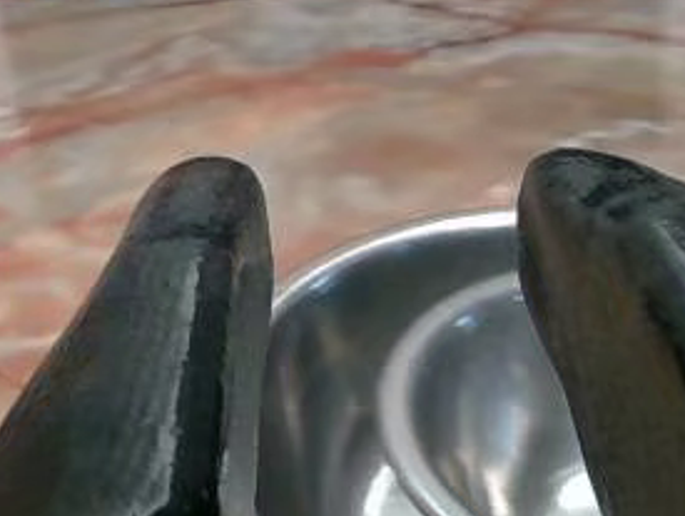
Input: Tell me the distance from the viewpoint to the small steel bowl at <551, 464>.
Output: around 217mm
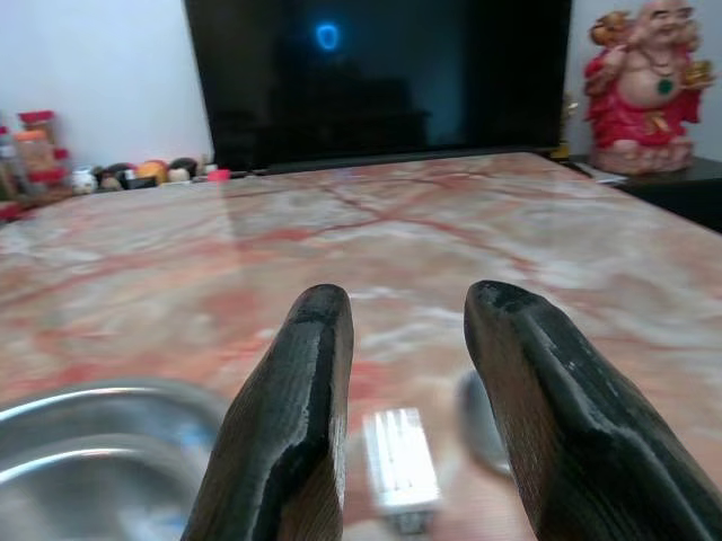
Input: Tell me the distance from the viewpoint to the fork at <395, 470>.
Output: around 186mm
